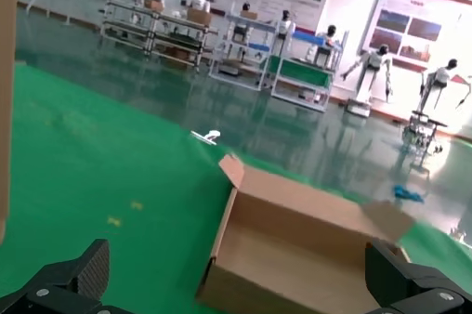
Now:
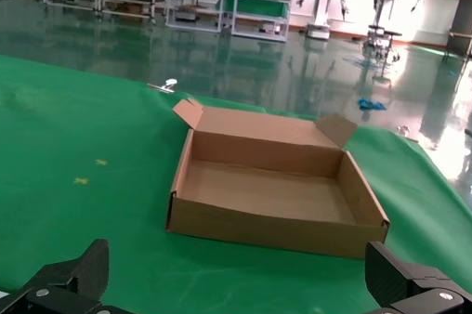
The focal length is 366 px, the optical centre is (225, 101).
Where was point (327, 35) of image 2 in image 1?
[367, 113]
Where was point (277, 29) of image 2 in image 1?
[317, 98]
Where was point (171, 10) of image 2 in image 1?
[216, 62]
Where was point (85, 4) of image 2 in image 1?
[136, 42]
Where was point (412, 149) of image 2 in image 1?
[470, 259]
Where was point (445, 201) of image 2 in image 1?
out of view
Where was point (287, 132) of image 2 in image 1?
[334, 211]
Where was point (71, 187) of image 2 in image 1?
[103, 226]
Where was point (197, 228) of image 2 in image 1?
[231, 304]
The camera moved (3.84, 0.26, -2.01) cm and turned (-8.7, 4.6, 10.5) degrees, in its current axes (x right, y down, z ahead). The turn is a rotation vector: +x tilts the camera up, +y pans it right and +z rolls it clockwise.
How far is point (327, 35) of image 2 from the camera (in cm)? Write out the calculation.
Match in image 1: (367, 113)
Lens distortion: small
Without the rotation = (367, 113) rotated by (8.7, -4.6, -10.5) degrees = (330, 35)
Shift in x = 330 - 327 = 3 px, too small to triangulate
Depth by eye ~ 545.7 cm
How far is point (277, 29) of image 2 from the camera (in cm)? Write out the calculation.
Match in image 1: (317, 98)
Lens distortion: small
Without the rotation = (317, 98) rotated by (8.7, -4.6, -10.5) degrees = (280, 29)
Shift in x = 280 - 277 = 3 px, too small to triangulate
Depth by eye ~ 529.1 cm
